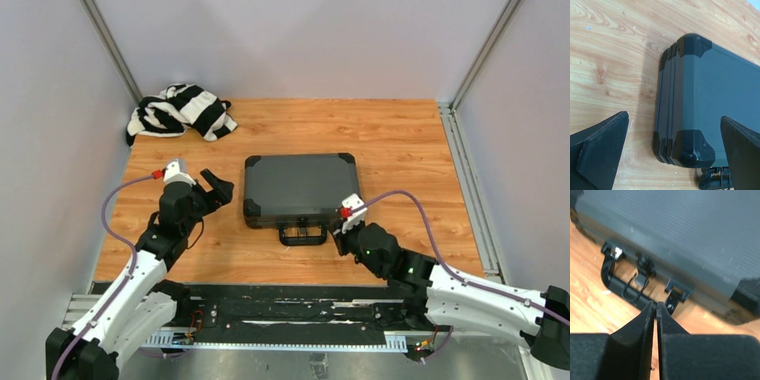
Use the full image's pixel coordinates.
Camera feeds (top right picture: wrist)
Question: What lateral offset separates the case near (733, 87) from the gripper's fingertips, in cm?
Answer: It's 10.2 cm right.

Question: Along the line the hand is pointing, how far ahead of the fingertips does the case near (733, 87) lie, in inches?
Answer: Around 5.0 in forward.

